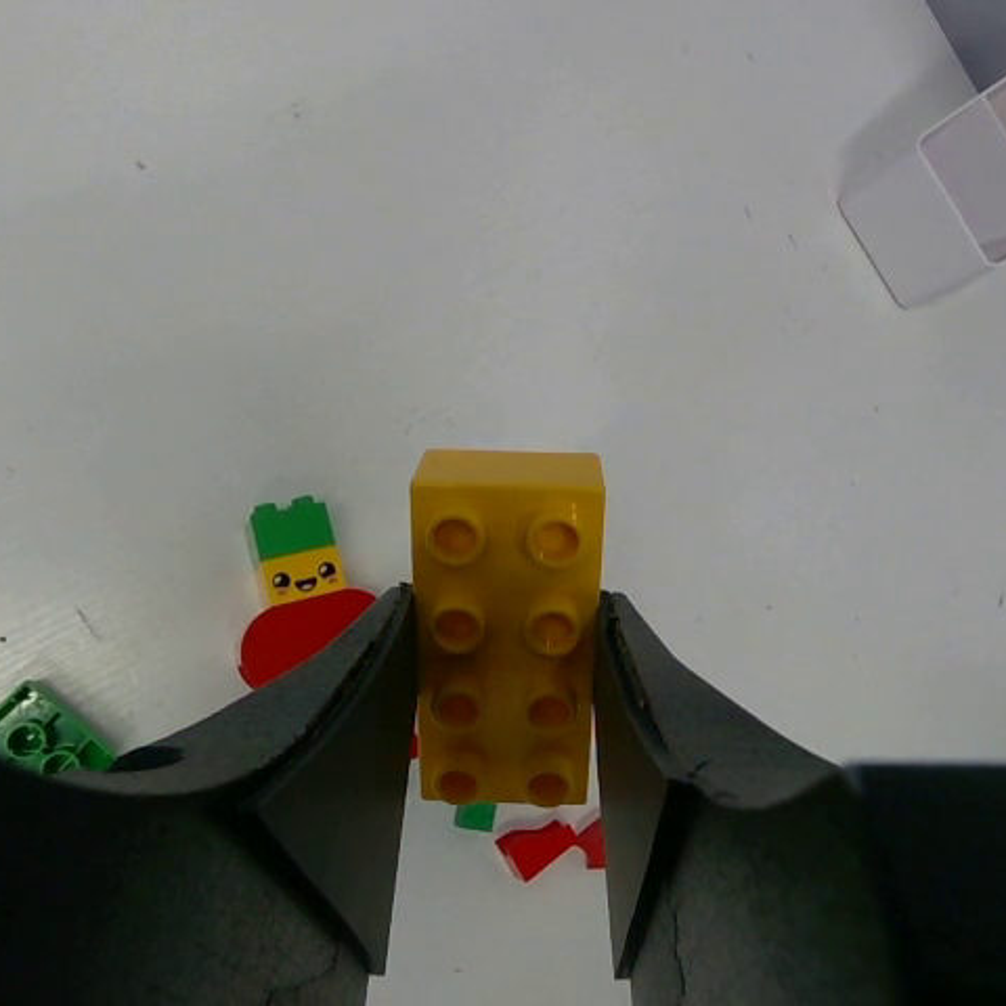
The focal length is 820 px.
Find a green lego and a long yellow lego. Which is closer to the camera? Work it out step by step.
Green lego: pixel (32, 732), depth ≈ 30.4 cm
Long yellow lego: pixel (508, 522), depth ≈ 13.3 cm
Comparison: 13.3 < 30.4
Closer: long yellow lego
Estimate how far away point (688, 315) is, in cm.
48.7
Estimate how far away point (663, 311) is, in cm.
47.9
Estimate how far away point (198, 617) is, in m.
0.349
